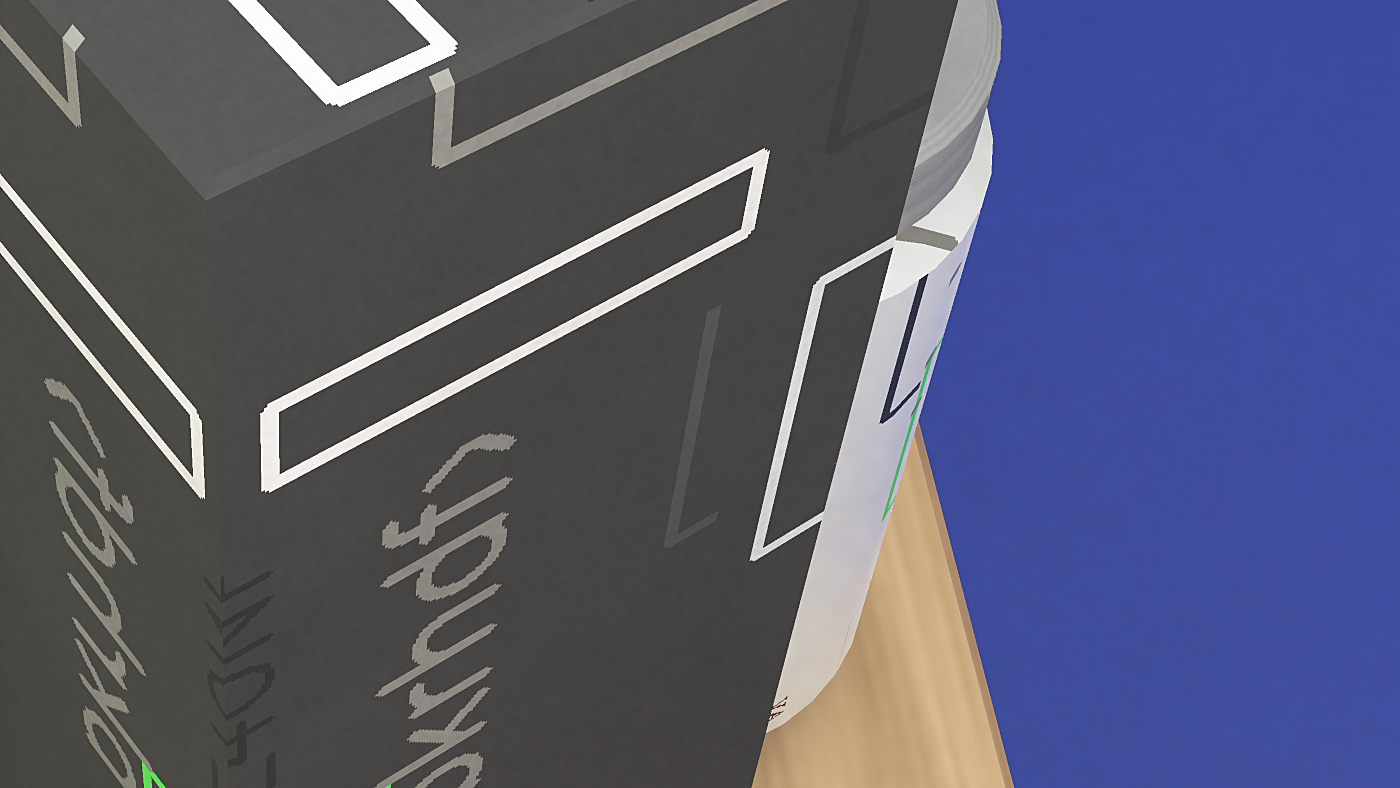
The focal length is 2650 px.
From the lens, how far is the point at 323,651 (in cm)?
21.1

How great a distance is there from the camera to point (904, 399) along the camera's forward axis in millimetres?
325

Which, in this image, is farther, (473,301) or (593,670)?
(593,670)

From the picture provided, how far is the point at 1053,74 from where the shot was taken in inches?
54.75

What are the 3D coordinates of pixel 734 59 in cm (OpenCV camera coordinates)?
(0.2, -2.4, 19.0)

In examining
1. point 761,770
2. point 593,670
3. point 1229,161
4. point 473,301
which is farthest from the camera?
point 1229,161

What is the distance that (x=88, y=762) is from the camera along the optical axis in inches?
9.87

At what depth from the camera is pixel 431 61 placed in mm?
170

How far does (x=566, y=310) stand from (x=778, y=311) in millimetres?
29

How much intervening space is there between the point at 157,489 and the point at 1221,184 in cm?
120.4

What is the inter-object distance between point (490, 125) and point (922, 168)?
120 millimetres

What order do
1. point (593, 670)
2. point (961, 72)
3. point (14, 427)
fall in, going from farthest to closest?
1. point (961, 72)
2. point (593, 670)
3. point (14, 427)

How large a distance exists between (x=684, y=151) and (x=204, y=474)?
0.138 feet

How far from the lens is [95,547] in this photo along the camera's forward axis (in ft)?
0.707

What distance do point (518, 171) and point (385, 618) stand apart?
0.048 metres

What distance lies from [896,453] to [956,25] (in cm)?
6.2

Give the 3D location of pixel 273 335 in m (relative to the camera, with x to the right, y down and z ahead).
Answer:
(-0.028, -0.004, 0.176)

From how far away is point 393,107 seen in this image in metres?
0.168

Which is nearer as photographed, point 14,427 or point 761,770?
point 14,427

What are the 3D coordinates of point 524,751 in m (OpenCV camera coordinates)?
(-0.017, 0.034, 0.251)

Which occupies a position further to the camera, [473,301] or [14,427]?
[14,427]

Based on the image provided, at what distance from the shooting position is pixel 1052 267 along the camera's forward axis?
1304 mm

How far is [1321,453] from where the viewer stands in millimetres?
1250
